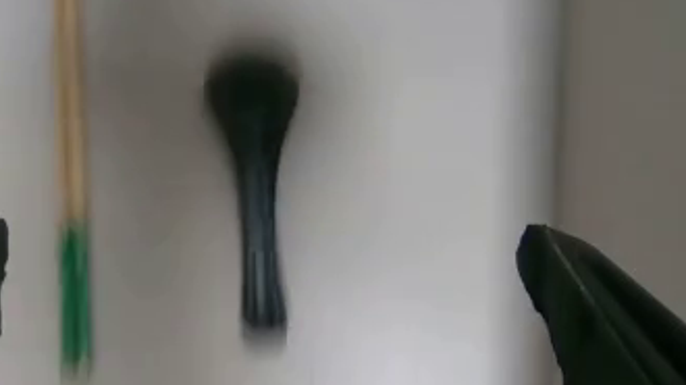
1. Does the chopsticks near 67,134 lie beyond 5 inches of the camera?
Yes.
2. I'd like to know the distance between the chopsticks near 67,134 and the surface at 682,88. Answer in inches. Roughly is fine.
9 inches.
3. Need to know the nearer one: the surface at 682,88 or the surface at 159,115.
The surface at 682,88.
4. Camera-to-surface at 495,75 range (inches)? Roughly is fine.
12 inches.
